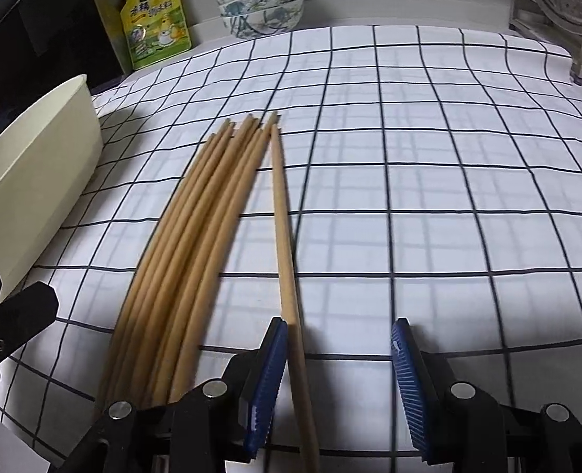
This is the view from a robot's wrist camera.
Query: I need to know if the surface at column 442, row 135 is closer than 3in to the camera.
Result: No.
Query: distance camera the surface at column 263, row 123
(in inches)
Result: Around 9.6in.
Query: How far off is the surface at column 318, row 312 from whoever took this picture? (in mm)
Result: Around 137mm.
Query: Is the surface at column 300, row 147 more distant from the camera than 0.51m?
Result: No.
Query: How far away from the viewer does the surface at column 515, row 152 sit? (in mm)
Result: Around 171mm.
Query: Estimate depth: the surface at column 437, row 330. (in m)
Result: Around 0.118m.
